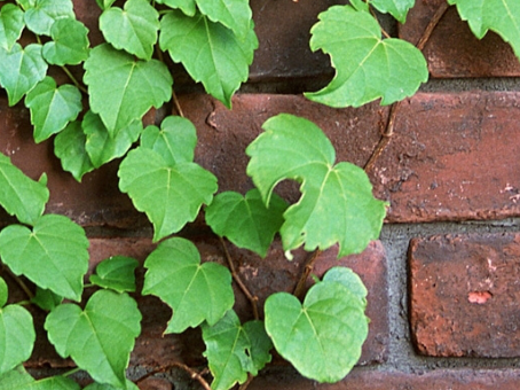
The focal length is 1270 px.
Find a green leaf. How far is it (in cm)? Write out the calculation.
Location: (320, 187)
Edges: (264, 124), (365, 248)
Span in pixels = sqrt((365 - 264)^2 + (248 - 124)^2) = 160 px
True span: about 7.2 cm
Distance from the camera = focal length * true span / span in pixels = 1270 * 7.2 / 160 = 57.1 cm
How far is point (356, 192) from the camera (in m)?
0.574
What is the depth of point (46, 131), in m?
0.610
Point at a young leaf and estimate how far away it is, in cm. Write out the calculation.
Location: (321, 326)
Edges: (293, 366), (356, 275)
Span in pixels = sqrt((356 - 293)^2 + (366 - 275)^2) = 111 px
True span: about 5.2 cm
Distance from the camera = focal length * true span / span in pixels = 1270 * 5.2 / 111 = 59.5 cm
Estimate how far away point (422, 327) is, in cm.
63.7
